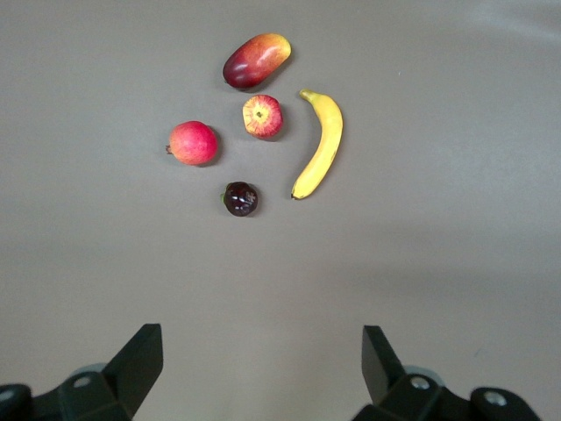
The breadth of the plain pinkish-red round fruit at (194, 144) is about 78 mm.
The real-world width of the streaked red apple at (261, 109) is close to 63 mm.
From the plain pinkish-red round fruit at (194, 144) to the streaked red apple at (261, 109) it is 125 mm.
